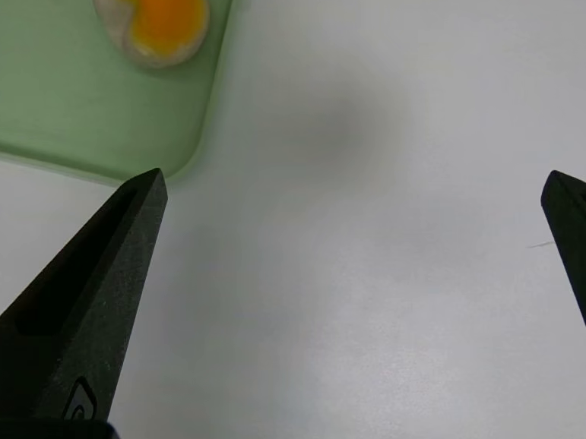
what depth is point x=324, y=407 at 11 inches
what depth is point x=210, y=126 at 11 inches
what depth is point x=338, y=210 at 11 inches
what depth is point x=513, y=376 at 11 inches
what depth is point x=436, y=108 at 11 inches
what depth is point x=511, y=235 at 11 inches
